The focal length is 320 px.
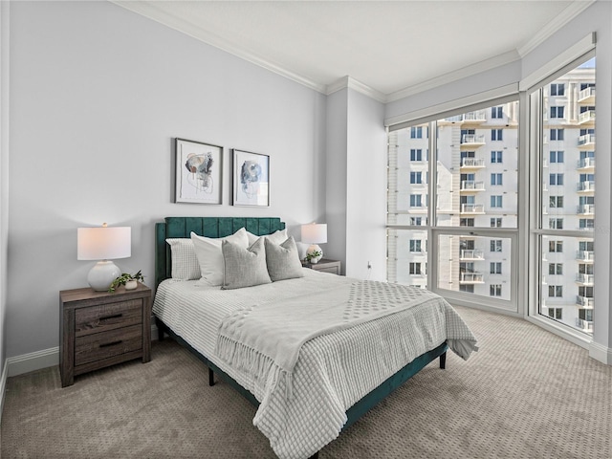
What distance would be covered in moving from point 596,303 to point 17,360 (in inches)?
179

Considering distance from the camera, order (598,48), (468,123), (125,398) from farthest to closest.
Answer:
(468,123), (598,48), (125,398)

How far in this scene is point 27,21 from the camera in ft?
7.59

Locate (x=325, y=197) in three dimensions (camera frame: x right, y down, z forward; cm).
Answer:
(29, -47, 459)

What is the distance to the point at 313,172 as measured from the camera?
4430mm

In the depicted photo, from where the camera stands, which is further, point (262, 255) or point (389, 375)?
point (262, 255)

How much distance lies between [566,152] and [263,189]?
3223mm

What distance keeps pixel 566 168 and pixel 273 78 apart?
132 inches

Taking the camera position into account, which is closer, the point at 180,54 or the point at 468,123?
the point at 180,54

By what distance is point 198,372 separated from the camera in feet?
7.70

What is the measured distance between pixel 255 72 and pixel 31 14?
201 cm

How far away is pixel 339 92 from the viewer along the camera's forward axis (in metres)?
4.38

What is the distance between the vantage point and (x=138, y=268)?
2873 millimetres

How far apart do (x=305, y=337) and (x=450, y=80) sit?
161 inches

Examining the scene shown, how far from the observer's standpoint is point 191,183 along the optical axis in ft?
10.4

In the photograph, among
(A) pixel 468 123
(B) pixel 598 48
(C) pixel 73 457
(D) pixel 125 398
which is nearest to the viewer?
(C) pixel 73 457

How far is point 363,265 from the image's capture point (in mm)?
4586

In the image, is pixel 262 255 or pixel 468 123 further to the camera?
pixel 468 123

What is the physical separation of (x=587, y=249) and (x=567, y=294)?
0.53 meters

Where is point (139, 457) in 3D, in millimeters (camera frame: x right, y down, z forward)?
(-800, 1093, 1512)

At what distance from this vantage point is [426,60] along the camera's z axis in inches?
150

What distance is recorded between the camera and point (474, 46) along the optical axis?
3.49m

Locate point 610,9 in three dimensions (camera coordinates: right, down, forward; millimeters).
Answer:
(2400, -1737, 2484)
